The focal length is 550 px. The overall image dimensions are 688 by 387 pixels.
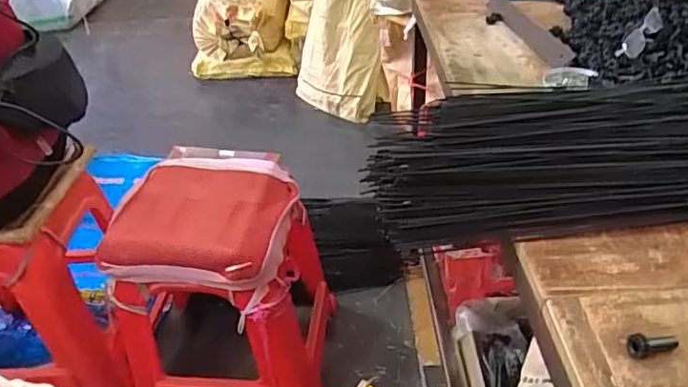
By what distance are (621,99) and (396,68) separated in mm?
843

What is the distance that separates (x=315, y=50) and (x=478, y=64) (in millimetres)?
1309

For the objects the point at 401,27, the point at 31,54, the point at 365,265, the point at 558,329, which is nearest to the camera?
the point at 558,329

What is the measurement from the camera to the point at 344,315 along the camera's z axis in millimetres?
1364

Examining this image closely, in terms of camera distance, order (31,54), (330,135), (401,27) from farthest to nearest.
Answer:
(330,135), (401,27), (31,54)

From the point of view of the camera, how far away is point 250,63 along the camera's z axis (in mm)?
2329

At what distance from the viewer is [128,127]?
6.778 feet

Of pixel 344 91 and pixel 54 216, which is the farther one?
pixel 344 91

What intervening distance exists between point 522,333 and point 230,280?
1.915 feet

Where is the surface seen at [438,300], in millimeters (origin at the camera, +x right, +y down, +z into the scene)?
(204, 231, 1171)

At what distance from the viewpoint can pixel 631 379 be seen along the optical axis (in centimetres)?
38.6

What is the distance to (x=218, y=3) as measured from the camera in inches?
88.73

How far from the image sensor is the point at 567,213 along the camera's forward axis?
523 millimetres

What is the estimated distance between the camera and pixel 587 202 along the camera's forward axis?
1.713 ft

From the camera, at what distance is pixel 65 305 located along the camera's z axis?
1.085 m

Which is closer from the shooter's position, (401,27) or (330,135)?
(401,27)

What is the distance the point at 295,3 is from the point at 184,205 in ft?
4.813

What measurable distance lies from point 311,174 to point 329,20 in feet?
1.923

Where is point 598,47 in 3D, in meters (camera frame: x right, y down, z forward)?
(0.392, -0.226, 0.821)

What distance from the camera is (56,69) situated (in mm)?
955

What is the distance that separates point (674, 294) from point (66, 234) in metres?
1.067

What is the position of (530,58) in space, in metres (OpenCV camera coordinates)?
(0.290, -0.210, 0.840)

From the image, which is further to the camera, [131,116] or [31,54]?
[131,116]
